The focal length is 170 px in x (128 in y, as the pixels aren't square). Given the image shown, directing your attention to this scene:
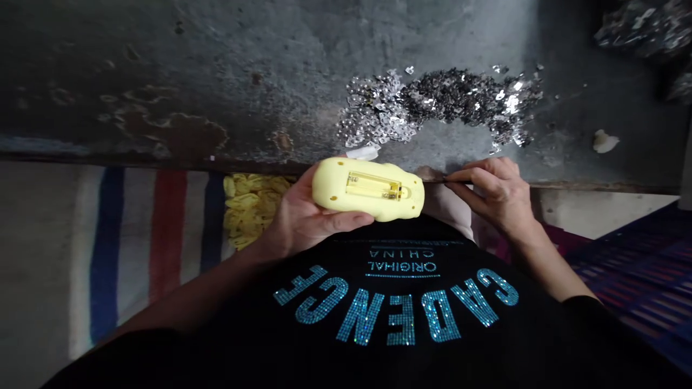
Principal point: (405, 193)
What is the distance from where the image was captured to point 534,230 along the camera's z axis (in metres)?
0.212

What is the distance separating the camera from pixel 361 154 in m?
0.152

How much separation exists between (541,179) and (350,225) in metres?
0.286

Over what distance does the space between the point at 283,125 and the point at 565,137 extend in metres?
0.393

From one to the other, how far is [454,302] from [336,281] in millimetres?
94

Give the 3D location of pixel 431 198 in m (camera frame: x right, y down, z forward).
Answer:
(0.051, 0.014, 0.340)

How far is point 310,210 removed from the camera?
0.155 m

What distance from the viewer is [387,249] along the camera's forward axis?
178 millimetres

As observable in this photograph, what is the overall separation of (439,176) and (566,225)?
4.504 feet

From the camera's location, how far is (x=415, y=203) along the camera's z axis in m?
0.183

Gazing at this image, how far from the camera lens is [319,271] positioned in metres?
0.146

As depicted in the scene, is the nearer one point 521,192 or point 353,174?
point 353,174

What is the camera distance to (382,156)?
0.727 ft

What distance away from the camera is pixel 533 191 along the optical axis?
3.659 ft

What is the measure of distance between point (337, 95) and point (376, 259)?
0.248 metres

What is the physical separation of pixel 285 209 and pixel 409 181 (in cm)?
11.8

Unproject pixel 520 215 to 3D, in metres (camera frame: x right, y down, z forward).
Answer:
(0.128, 0.034, 0.196)

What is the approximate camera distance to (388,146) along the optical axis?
0.222 m

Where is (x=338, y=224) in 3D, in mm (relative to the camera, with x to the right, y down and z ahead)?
(-52, 33, 137)
